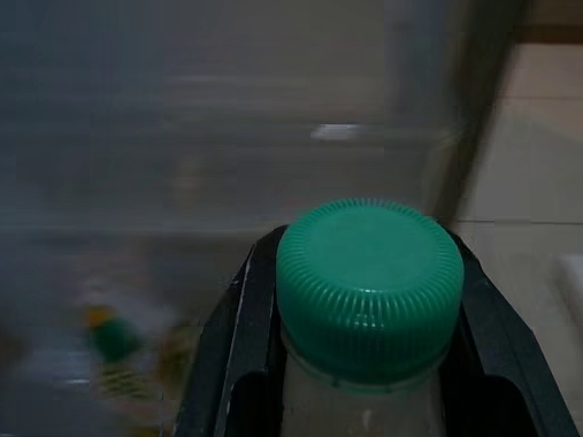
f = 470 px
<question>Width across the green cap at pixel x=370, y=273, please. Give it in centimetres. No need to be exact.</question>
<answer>I'd put it at 3 cm.</answer>
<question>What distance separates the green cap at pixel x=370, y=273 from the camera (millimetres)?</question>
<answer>That's 66 mm.</answer>
